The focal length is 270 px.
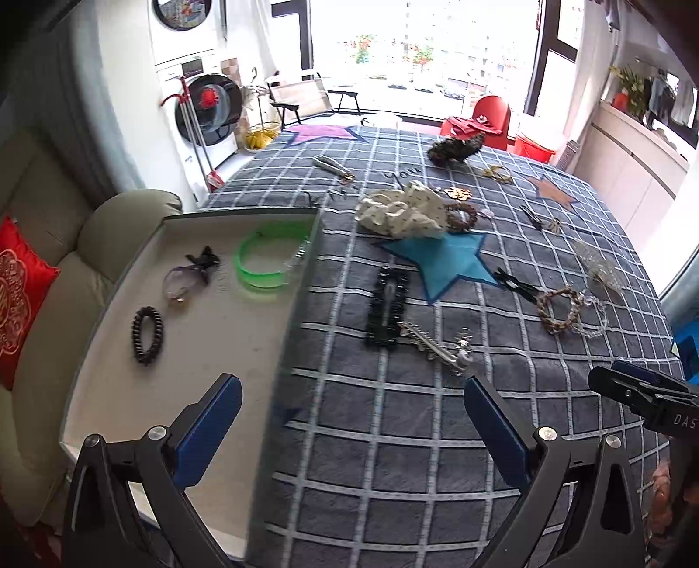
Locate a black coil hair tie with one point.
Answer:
(147, 335)

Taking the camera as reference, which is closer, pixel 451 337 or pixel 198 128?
pixel 451 337

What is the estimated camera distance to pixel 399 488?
14.2 centimetres

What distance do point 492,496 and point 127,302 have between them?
0.37 m

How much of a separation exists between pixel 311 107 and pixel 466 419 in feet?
5.86

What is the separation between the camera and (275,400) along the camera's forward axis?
15.1 centimetres

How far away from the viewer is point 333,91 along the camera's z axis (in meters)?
1.36

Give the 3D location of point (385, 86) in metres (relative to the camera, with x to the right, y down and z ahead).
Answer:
(0.250, -1.618, 1.575)

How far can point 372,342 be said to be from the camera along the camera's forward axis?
205 mm

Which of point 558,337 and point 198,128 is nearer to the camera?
point 558,337

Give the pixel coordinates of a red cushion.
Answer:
(17, 297)

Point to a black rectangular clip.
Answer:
(388, 308)

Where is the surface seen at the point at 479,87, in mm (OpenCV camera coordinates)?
(944, -1581, 1388)

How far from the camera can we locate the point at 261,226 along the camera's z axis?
10.46 inches

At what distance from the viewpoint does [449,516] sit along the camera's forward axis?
0.416 feet

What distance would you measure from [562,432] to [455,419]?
0.10m

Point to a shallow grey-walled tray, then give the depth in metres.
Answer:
(245, 344), 0.202 metres

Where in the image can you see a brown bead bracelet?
[461,214]

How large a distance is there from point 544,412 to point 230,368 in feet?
0.83

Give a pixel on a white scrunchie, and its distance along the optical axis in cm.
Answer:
(403, 209), 24.7 cm

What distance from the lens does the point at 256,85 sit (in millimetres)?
1287

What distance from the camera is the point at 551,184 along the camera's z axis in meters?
0.40

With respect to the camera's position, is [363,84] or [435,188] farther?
[363,84]
